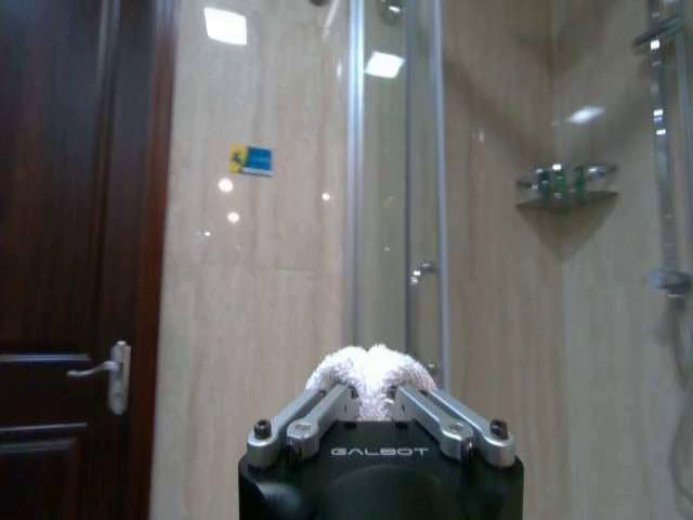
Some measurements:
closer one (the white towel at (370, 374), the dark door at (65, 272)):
the white towel
